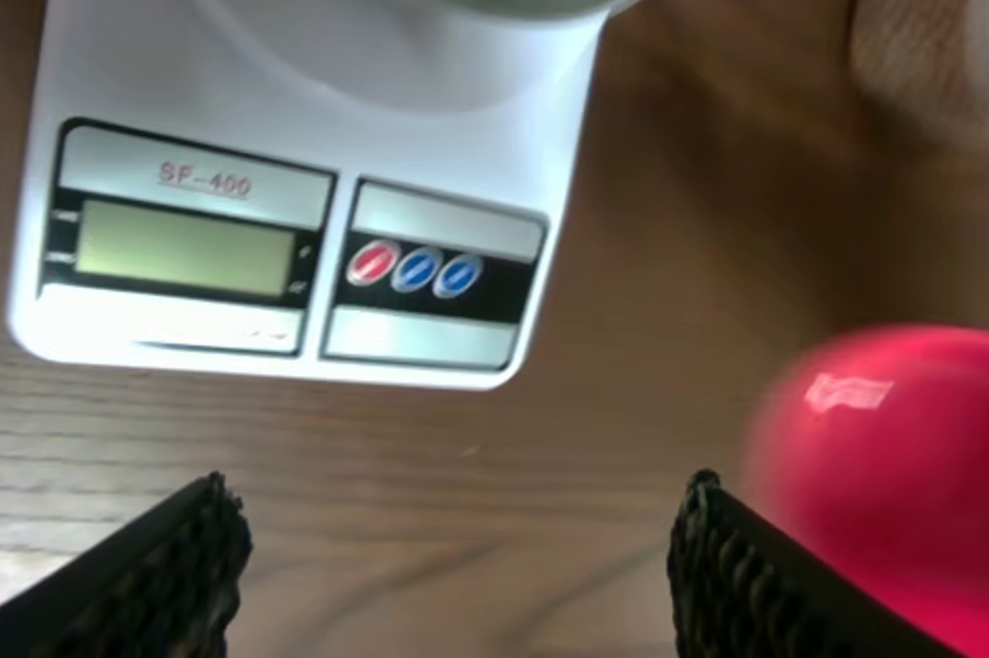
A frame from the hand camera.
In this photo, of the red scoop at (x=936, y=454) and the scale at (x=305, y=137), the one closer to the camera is the red scoop.
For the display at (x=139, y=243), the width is 0.7 inches.
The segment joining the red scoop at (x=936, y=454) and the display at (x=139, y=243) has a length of 7.2 inches.
